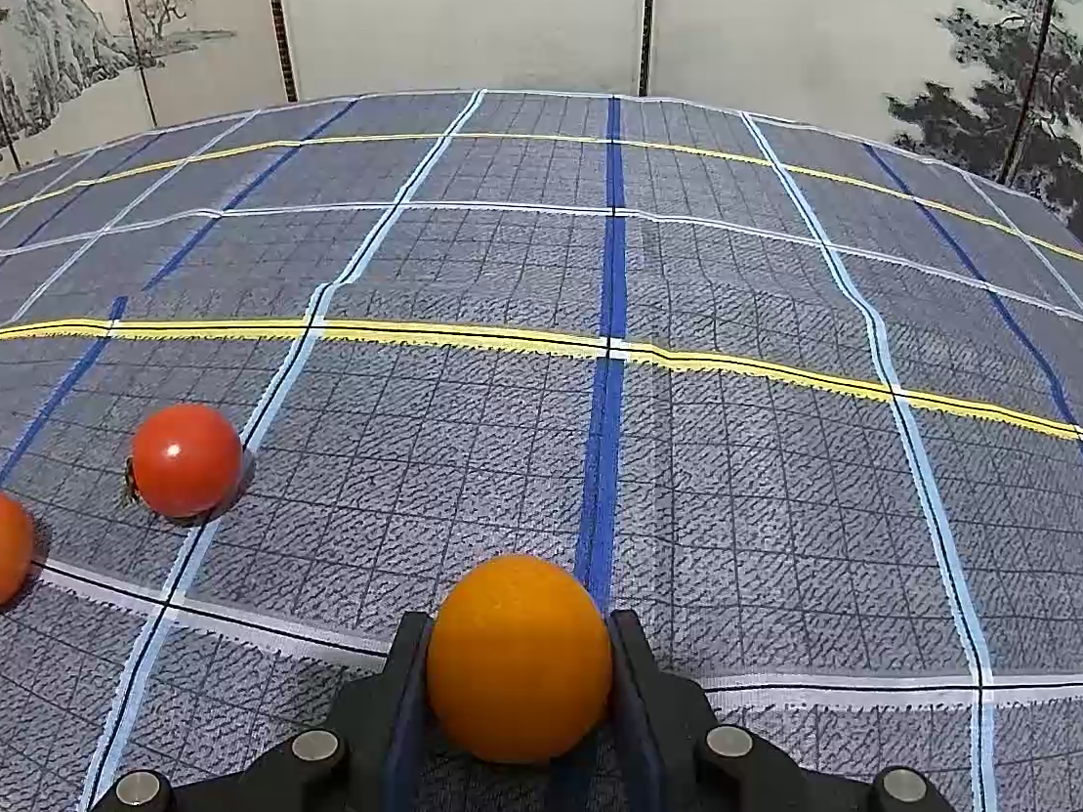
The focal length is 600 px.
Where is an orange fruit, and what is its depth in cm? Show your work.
Location: (520, 644)
Edges: (427, 659), (610, 659)
Size in pixels = 610 - 427 = 183 px
True size ≈ 3.1 cm
Depth = focal length · true size / size in pixels = 600 · 3.1 / 183 = 10.2 cm
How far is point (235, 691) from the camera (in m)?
0.119
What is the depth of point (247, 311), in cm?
21.2
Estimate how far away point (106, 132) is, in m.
0.908
